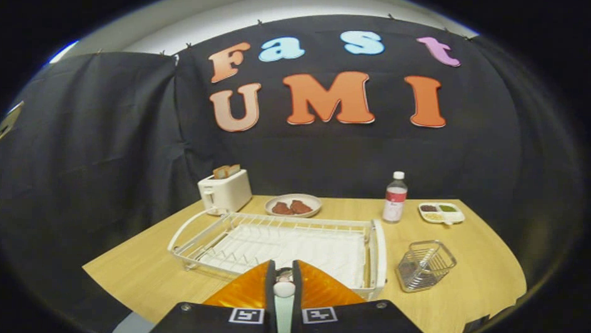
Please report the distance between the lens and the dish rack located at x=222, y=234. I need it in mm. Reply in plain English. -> Estimated at 505mm.
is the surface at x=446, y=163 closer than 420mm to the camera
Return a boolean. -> False
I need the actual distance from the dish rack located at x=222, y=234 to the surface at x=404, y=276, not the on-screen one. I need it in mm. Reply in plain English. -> 465mm
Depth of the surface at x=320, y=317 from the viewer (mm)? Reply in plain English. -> Somewhere near 57mm.
